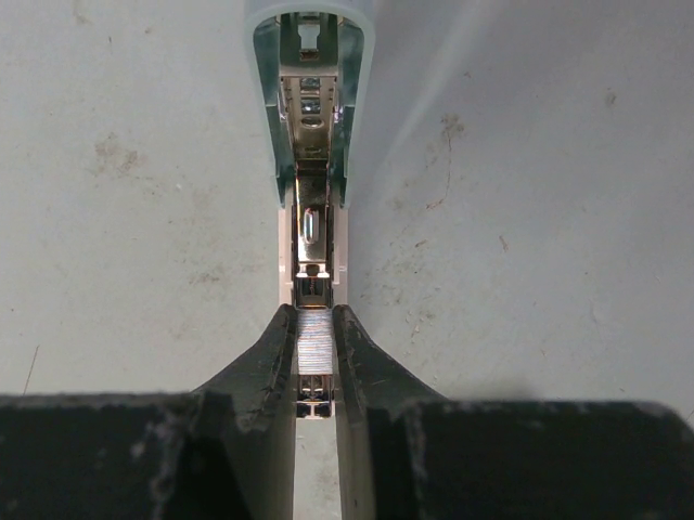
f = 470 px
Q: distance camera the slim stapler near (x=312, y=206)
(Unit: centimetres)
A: 15.3cm.
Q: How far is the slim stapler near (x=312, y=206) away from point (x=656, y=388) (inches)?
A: 7.3in.
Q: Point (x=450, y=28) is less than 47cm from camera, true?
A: Yes.
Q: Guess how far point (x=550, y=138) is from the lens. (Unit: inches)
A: 8.3in.
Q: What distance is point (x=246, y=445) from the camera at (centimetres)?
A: 4.6cm.
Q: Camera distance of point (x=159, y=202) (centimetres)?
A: 20.2cm.
